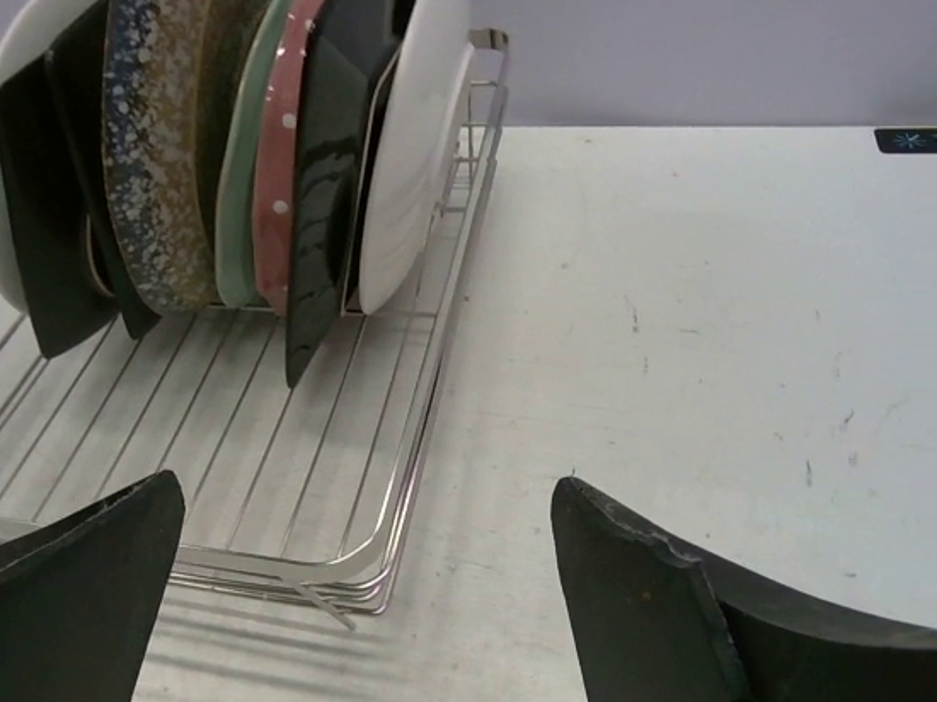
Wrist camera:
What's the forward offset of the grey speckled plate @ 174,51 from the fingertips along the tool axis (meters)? Estimated 0.209 m.
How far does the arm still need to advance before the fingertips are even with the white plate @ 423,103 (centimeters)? 23.6 cm or so.
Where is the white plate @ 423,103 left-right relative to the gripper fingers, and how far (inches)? 0.8 in to the right, more or less.
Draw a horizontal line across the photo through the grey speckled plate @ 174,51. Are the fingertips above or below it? The fingertips appear below the grey speckled plate @ 174,51 in the photo.
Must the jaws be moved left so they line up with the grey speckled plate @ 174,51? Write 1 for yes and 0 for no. 1
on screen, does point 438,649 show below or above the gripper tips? In the image, point 438,649 is below the gripper tips.
